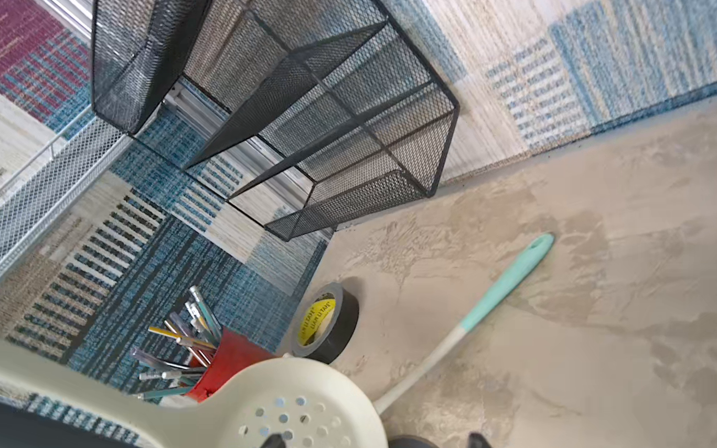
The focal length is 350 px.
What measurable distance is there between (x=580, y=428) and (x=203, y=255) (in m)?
0.584

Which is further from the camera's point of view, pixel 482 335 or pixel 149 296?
pixel 149 296

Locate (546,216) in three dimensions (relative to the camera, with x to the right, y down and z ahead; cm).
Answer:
(18.0, -0.5, 33.0)

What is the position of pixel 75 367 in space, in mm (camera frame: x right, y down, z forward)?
(-392, 188, 497)

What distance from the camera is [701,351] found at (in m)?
0.188

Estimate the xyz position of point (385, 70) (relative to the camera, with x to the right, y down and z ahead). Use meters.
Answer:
(0.033, -0.165, 0.429)

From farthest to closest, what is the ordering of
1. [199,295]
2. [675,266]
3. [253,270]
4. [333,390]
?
1. [253,270]
2. [199,295]
3. [675,266]
4. [333,390]

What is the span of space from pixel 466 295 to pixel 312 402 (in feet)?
0.662

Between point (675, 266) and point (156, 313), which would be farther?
point (156, 313)

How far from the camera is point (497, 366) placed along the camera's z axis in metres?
0.275

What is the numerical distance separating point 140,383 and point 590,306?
0.602m

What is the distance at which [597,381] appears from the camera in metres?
0.218

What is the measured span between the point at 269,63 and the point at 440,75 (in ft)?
0.791

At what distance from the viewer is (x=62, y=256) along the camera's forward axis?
0.512 metres

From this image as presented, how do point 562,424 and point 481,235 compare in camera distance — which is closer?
point 562,424

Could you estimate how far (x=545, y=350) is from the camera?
0.254 metres

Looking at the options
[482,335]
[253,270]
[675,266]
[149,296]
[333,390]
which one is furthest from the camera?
[253,270]

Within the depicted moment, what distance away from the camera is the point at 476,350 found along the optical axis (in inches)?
11.77

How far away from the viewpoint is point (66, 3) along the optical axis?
1.830 feet

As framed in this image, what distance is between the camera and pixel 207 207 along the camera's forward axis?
64.1 cm

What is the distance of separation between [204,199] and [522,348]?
0.561 m

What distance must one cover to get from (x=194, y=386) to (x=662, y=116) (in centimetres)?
55.1

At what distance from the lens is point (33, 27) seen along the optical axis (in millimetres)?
544
